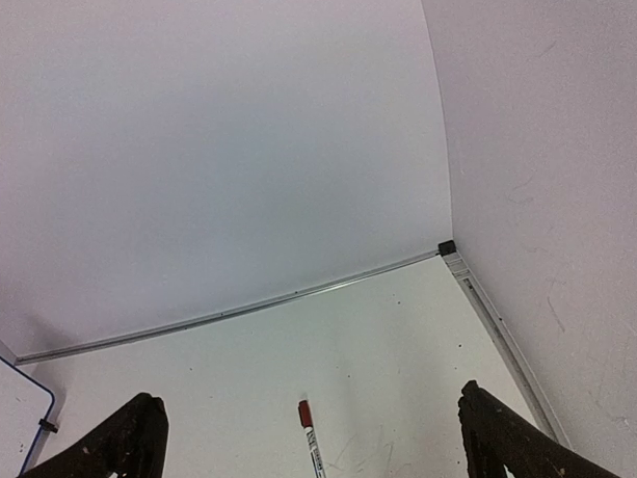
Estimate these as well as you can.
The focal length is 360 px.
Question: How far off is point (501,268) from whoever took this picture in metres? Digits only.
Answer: 0.453

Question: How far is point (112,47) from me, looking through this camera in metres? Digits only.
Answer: 0.386

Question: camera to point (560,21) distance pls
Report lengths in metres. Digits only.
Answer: 0.197

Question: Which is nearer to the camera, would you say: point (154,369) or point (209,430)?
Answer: point (209,430)

